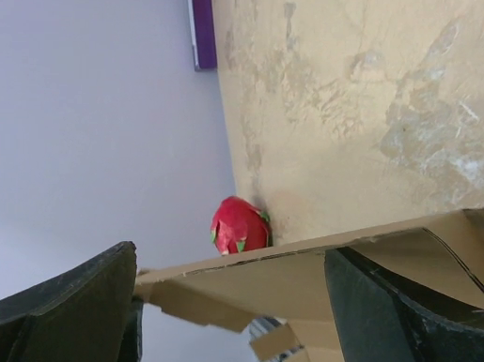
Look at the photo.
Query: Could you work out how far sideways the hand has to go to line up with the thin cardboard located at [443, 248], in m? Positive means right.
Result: 0.078
